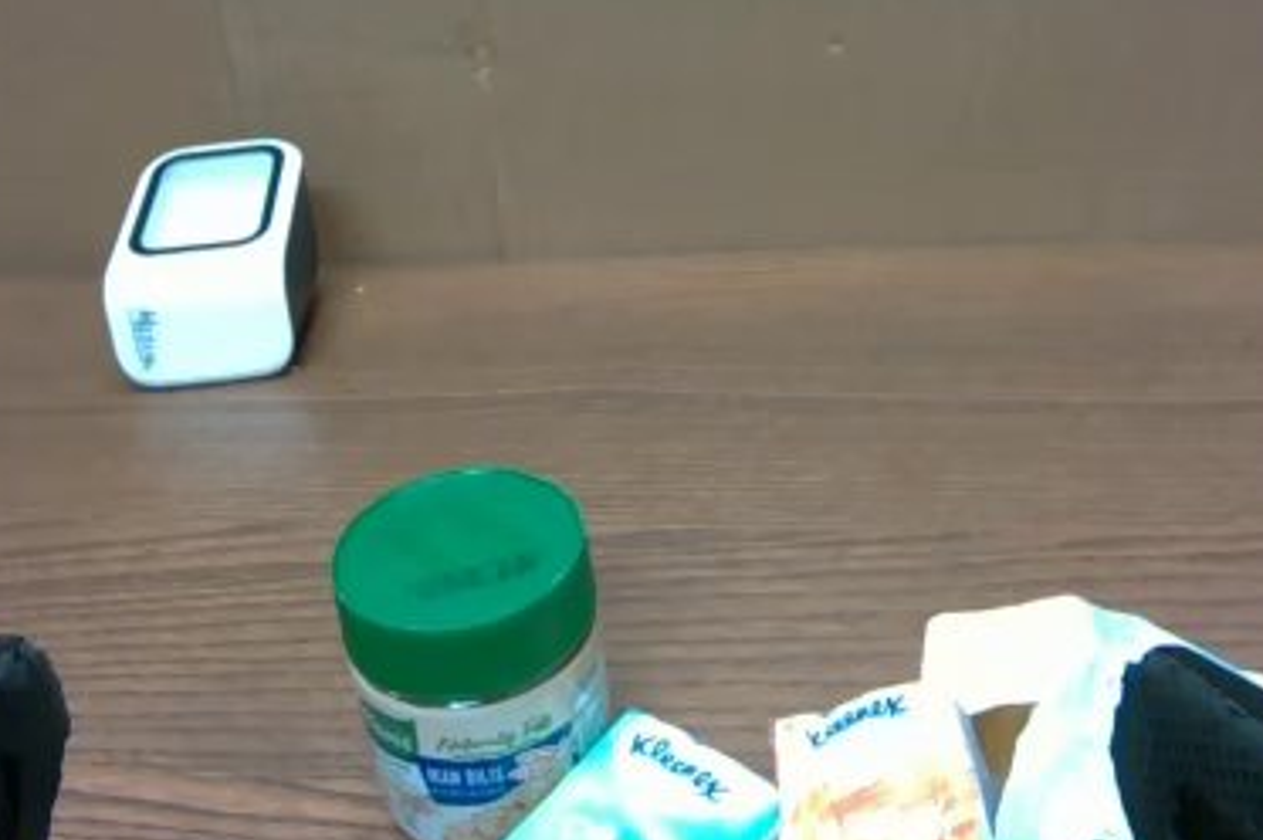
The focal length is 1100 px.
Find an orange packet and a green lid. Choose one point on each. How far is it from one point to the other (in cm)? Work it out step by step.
Orange packet: pixel (882, 787), depth: about 26.2 cm
Green lid: pixel (465, 597), depth: about 25.9 cm
Offset across the image: about 11.0 cm
Depth offset = 26.2 - 25.9 = 0.3 cm
Total distance = sqrt(offset across the image^2 + depth offset^2) = sqrt(11.0^2 + 0.3^2) = 11.0 cm
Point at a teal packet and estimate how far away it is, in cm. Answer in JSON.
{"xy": [655, 824], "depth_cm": 26.2}
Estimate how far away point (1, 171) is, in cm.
69.2
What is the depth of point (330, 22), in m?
0.61
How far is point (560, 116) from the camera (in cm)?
61.2
